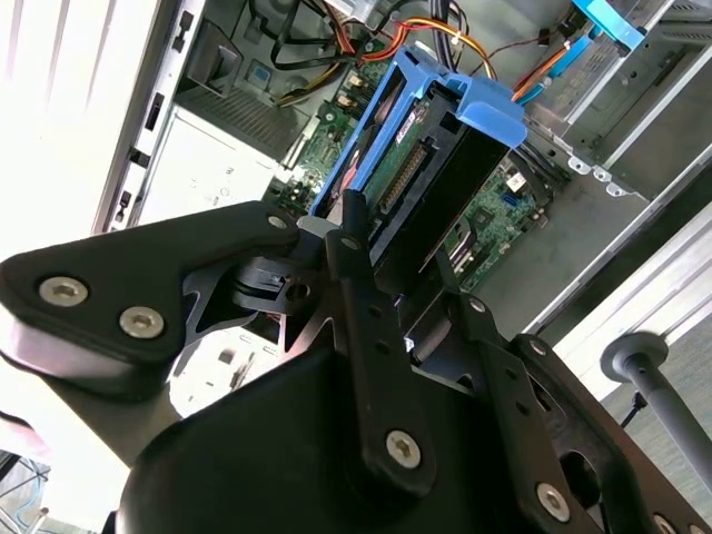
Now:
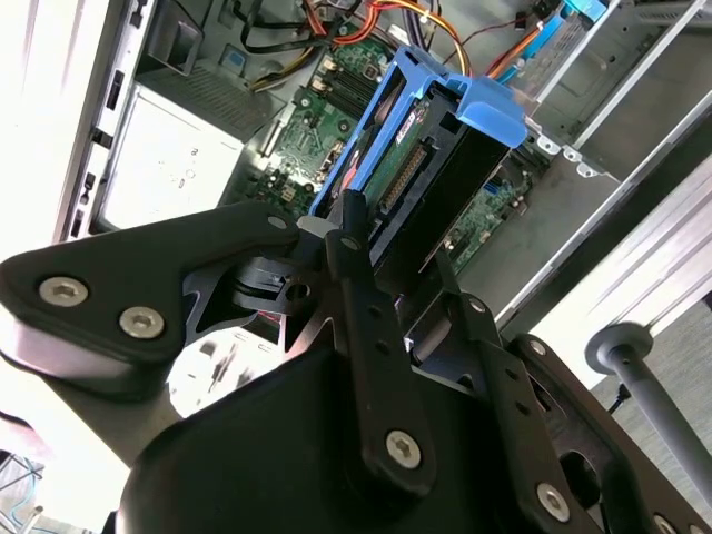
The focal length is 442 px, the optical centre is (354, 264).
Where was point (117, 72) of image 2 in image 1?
[157, 95]
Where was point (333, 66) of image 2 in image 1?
[359, 82]
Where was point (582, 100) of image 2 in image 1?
[603, 114]
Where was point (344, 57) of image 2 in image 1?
[369, 72]
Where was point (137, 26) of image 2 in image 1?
[179, 50]
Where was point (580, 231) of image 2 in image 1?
[607, 249]
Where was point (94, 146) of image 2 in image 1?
[131, 165]
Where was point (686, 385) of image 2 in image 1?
[691, 388]
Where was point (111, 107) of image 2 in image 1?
[150, 128]
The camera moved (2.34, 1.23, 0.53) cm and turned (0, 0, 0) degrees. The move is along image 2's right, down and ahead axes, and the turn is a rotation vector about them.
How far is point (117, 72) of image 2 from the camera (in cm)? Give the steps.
Same point in image 1: (157, 95)
Lens distortion: small
With the camera's turn undone = (157, 95) rotated by (0, 0, 0) degrees = (157, 95)
Disparity in x = 157 - 117 = 40 px
Pixels from centre = 157 - 354 = -197 px
Depth = (focal length * move right - pixels from centre * move ahead) / disparity = (442 * 2.34 - (-197) * 0.53) / 40 = (1034.28 - (-104.41)) / 40 = 1138.69 / 40 = 28.5 cm
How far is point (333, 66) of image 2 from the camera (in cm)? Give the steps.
Same point in image 1: (359, 82)
Lens distortion: small
With the camera's turn undone = (359, 82) rotated by (0, 0, 0) degrees = (359, 82)
Disparity in x = 359 - 333 = 26 px
Pixels from centre = 359 - 354 = 5 px
Depth = (focal length * move right - pixels from centre * move ahead) / disparity = (442 * 2.34 - 5 * 0.53) / 26 = (1034.28 - 2.65) / 26 = 1031.63 / 26 = 39.7 cm
